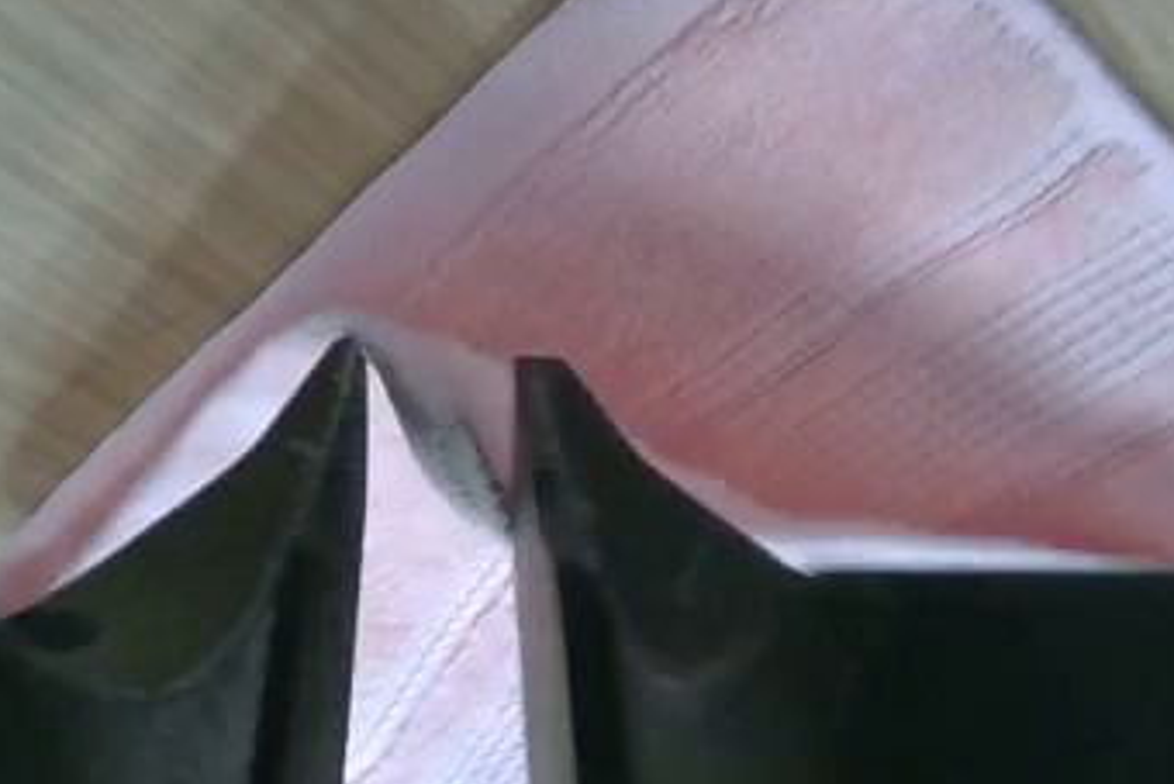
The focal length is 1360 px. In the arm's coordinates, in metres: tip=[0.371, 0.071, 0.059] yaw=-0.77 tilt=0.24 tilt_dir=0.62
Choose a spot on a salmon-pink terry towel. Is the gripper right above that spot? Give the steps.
Salmon-pink terry towel: at (864, 246)
Where the gripper would land: (436, 143)
Error right in the image: about 0.063 m
Error up in the image: about -0.019 m
Image right, in the arm's axes = (cos(yaw), sin(yaw)) = (cos(-0.77), sin(-0.77)) = (0.718, -0.696)
Image up, in the arm's axes = (-sin(yaw), cos(yaw)) = (0.696, 0.718)
Move = error right * image right + error up * image up = 0.063 * (0.718, -0.696) + (-0.019) * (0.696, 0.718) = (0.032, -0.057) m
Goal = tip + move = (0.371, 0.071) + (0.032, -0.057) = (0.403, 0.014) m
Distance to move = sqrt(0.032^2 + (-0.057)^2) = 0.065 m
Lined up (within 0.02 m)? 0.065 >= 0.02, so no
